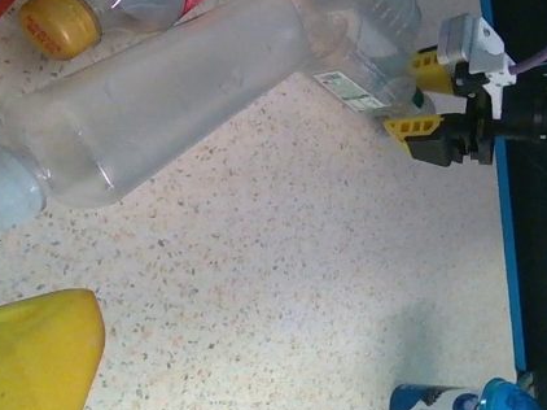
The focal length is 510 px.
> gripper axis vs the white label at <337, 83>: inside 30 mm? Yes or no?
No.
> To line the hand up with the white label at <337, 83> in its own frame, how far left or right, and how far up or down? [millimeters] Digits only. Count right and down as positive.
[-3, 77]
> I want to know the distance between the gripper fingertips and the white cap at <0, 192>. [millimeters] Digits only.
170
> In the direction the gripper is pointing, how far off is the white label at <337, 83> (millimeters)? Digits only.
316
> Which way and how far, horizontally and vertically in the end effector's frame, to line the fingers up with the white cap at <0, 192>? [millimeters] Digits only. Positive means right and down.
[-135, 38]
